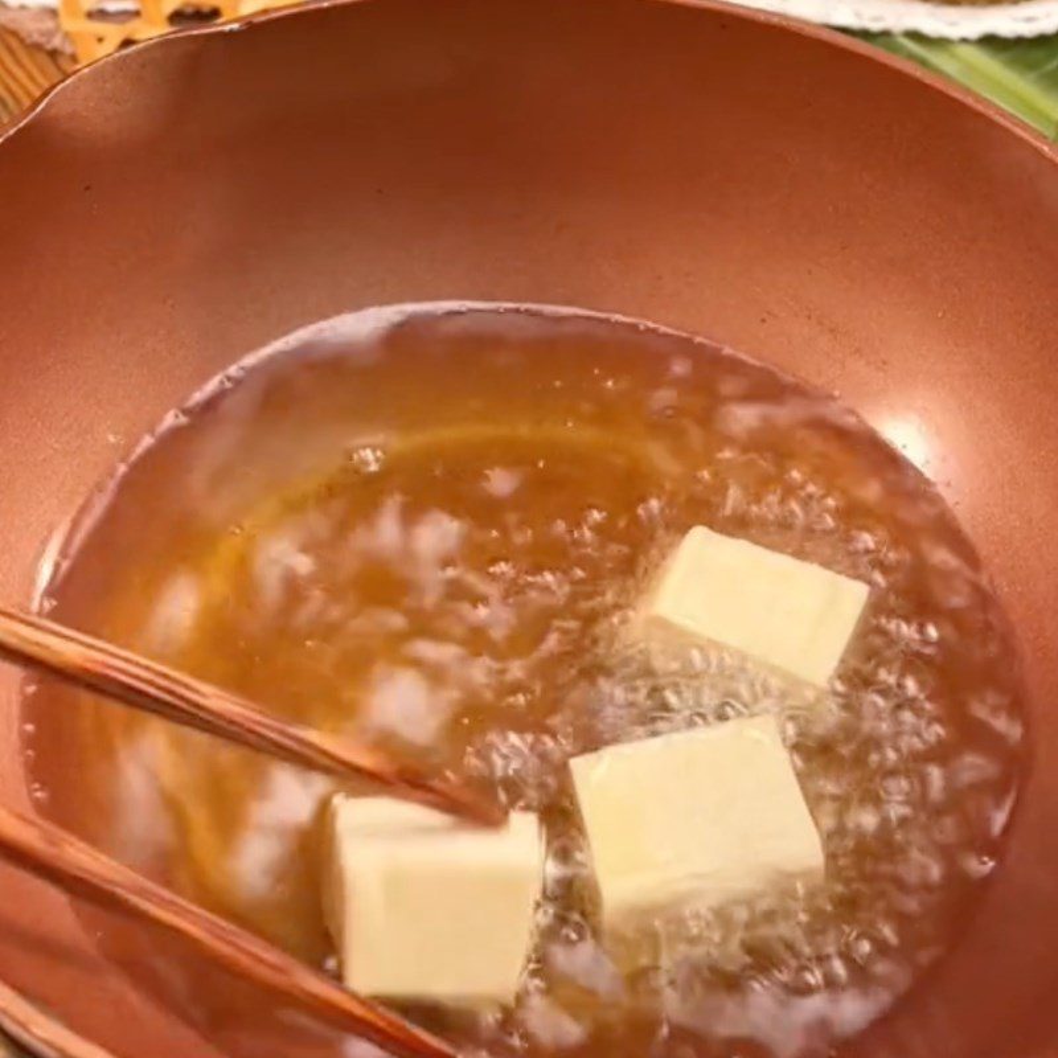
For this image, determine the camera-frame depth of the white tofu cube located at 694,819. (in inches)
Around 18.1 in.
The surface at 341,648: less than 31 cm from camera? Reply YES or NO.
NO.
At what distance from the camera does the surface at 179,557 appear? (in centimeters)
Around 51.3 cm.
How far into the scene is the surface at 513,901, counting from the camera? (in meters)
Around 0.445 m.
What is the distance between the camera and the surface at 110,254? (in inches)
Around 20.6 in.
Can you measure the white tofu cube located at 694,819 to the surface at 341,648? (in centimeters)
Around 8.4 cm.
